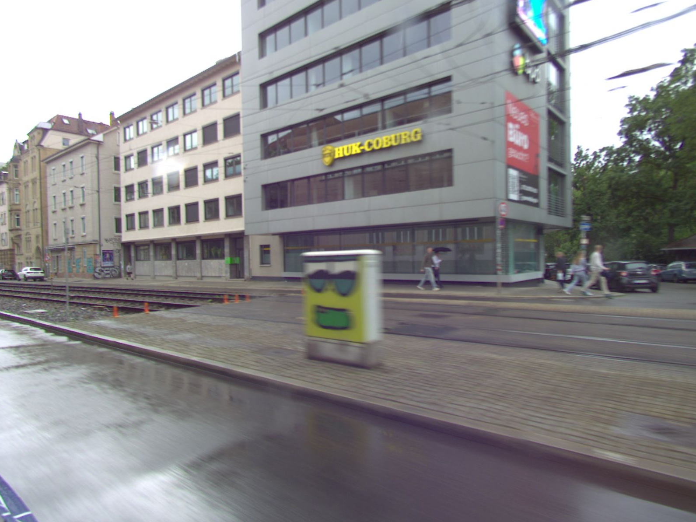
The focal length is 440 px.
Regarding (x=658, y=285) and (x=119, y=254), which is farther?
(x=119, y=254)

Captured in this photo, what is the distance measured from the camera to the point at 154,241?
41424 millimetres

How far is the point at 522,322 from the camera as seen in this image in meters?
8.30

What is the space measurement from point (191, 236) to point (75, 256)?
2188cm

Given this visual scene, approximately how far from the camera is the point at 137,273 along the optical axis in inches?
1727

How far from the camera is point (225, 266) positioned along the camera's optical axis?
3382 centimetres

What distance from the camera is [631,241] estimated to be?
46.9m

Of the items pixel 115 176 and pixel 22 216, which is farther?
pixel 22 216

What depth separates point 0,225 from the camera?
71190 millimetres

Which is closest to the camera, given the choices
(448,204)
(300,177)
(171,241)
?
(448,204)

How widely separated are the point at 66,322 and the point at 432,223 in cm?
1704

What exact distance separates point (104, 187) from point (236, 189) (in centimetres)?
2353

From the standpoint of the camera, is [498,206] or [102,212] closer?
[498,206]

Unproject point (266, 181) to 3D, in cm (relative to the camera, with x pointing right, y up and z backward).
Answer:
(-494, 469, -2631)

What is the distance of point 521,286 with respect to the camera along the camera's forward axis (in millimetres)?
19567

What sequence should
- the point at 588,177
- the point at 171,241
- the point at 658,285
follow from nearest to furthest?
the point at 658,285, the point at 171,241, the point at 588,177

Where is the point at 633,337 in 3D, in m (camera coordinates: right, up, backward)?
(4.32, -1.13, -6.78)

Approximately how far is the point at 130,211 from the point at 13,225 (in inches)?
1288

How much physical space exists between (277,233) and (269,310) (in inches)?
776

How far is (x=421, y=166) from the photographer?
76.2ft

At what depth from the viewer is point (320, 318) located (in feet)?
30.9

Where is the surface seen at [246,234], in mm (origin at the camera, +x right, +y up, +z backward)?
(-7521, 1926, -32076)

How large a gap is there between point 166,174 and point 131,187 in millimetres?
7239
